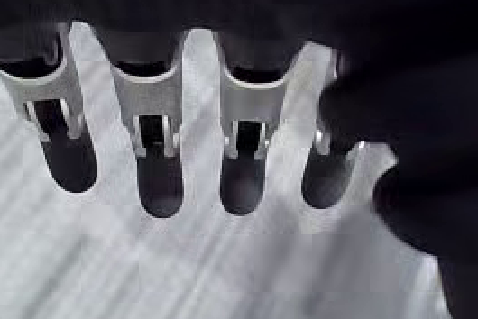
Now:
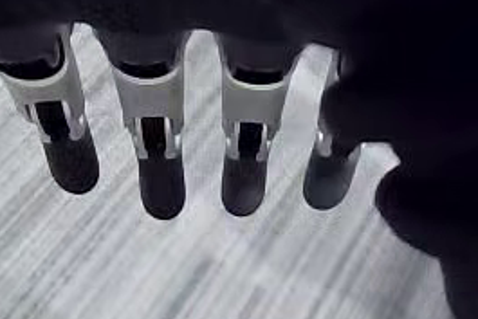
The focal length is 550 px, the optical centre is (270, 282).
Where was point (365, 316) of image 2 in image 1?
[235, 291]
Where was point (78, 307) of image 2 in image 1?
out of view
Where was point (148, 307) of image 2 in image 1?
[26, 282]
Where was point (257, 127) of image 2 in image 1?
on the gripper
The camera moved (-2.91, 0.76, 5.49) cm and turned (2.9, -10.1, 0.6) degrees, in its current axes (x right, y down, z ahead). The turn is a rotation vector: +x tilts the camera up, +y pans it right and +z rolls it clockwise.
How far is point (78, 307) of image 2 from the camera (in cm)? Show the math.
Same point in image 1: out of view, so can't triangulate
Estimated depth: about 61.6 cm
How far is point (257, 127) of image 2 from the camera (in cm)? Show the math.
Same point in image 1: it moves with the camera, so can't triangulate
Estimated depth: about 14.2 cm
